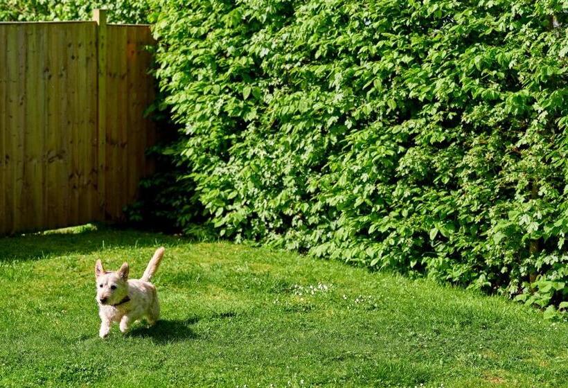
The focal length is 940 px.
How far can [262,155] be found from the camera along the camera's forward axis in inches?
380

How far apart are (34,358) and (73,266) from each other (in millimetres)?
2800

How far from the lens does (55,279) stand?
8.27 m

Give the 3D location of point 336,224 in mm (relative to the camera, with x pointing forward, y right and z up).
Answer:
(9250, 516, -297)

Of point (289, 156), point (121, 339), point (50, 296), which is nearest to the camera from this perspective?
point (121, 339)

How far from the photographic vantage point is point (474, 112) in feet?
26.1

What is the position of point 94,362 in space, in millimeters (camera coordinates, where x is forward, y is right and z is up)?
(5965, -1206, -1069)

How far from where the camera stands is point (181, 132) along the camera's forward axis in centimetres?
1074

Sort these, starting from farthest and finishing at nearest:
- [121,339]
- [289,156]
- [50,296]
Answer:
[289,156] → [50,296] → [121,339]

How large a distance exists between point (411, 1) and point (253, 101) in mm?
2265

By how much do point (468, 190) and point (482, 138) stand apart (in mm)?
459

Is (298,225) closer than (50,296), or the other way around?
(50,296)

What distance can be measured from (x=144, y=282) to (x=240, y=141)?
3559mm

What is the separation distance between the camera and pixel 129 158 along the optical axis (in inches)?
442

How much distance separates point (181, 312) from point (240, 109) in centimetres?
321

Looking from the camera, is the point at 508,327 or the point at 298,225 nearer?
the point at 508,327

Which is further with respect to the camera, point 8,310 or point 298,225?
point 298,225

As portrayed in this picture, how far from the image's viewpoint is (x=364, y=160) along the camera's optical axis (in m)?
8.59

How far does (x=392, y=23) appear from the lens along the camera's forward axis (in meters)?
8.52

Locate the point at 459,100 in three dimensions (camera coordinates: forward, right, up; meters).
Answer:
(8.07, 1.51, 0.80)

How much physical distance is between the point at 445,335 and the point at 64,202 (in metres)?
5.38

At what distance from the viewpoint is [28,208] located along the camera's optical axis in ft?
33.9

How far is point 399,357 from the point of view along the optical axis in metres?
6.29
